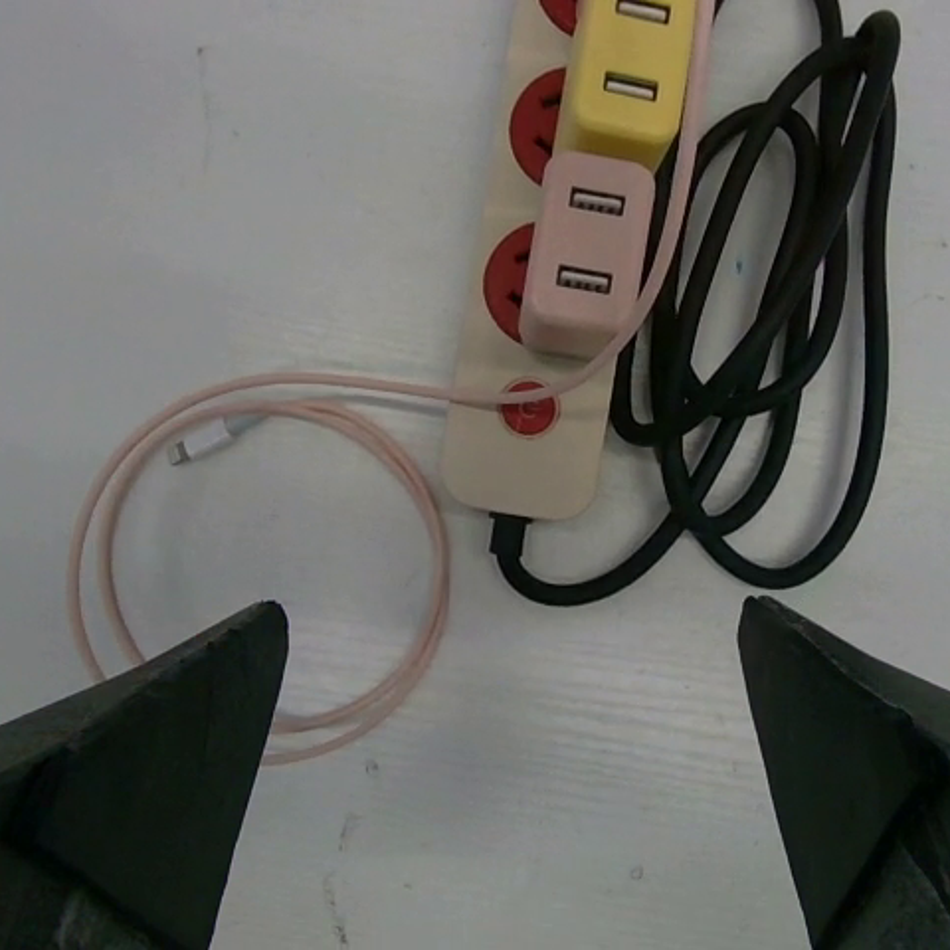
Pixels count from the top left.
Would the test x > width / 2 evaluate to true for the yellow plug?
A. no
B. yes
B. yes
In a Cartesian frame with y pointing up over the image, would subtracting the y of the yellow plug from the y of the pink USB charger give a positive or negative number?
A. positive
B. negative
B. negative
